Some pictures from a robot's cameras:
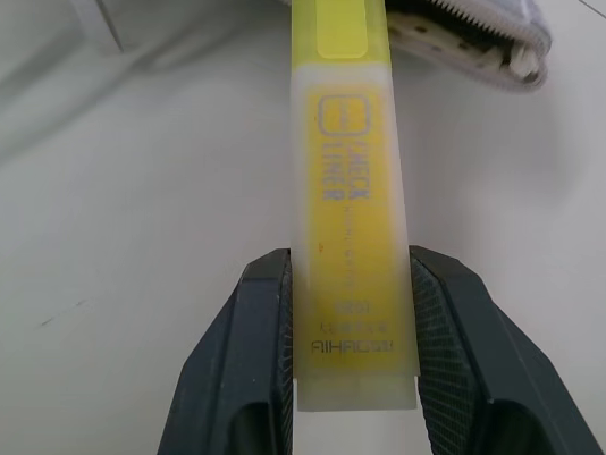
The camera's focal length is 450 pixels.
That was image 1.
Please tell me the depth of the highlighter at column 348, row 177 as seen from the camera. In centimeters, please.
9.2 centimetres
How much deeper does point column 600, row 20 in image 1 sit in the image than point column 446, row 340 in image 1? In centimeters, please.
15.9 centimetres
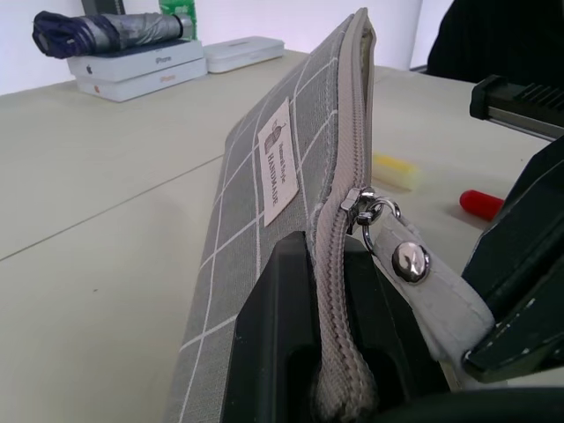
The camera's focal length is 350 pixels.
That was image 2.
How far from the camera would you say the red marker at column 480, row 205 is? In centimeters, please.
25.7 centimetres
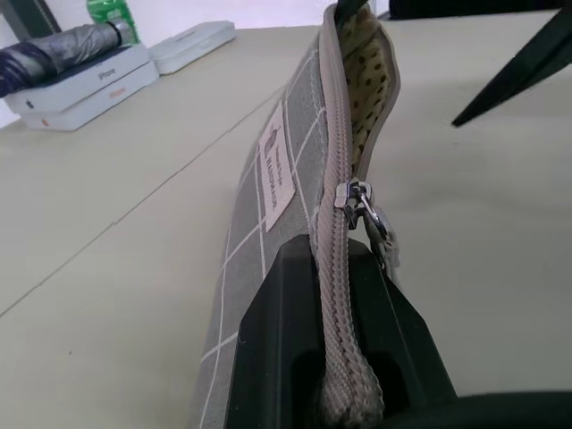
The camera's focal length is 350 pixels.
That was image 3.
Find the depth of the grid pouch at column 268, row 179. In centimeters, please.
14.6 centimetres
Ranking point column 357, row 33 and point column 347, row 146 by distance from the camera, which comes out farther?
point column 357, row 33
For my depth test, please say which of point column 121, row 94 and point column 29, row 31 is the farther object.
point column 29, row 31
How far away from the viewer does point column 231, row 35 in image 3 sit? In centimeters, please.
66.6 centimetres
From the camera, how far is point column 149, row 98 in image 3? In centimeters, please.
49.3 centimetres
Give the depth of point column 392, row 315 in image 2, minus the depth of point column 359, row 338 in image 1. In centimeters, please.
-2.1 centimetres
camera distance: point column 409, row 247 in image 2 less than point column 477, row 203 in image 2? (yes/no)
yes
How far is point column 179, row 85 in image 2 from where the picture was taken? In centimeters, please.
54.5 centimetres
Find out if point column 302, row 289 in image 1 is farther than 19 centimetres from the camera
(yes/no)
no
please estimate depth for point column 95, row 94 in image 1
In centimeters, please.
19.8 centimetres
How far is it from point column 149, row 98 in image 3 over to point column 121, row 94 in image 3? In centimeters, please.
4.5 centimetres
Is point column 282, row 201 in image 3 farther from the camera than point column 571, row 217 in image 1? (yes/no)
no
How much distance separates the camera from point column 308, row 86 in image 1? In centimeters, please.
9.9 centimetres
